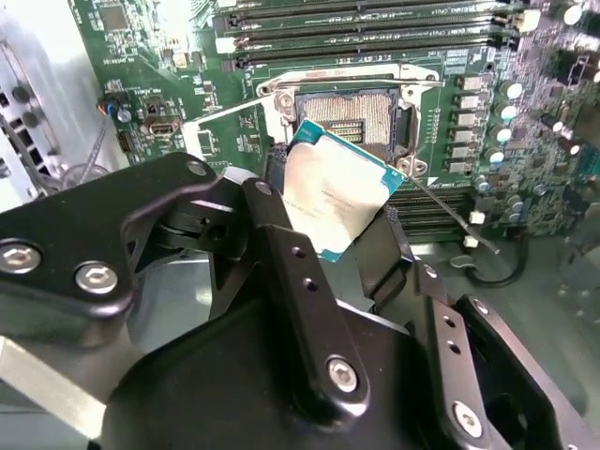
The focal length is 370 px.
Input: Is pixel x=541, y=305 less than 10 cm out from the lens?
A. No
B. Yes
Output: A
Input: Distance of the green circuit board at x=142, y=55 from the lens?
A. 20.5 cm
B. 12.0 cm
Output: A
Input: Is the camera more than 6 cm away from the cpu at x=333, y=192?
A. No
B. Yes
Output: B
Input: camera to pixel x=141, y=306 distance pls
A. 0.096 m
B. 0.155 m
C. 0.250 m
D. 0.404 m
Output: C
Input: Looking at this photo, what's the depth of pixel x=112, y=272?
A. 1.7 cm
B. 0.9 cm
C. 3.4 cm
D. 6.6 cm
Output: D
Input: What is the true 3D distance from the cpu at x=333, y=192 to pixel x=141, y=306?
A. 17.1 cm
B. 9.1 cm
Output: A
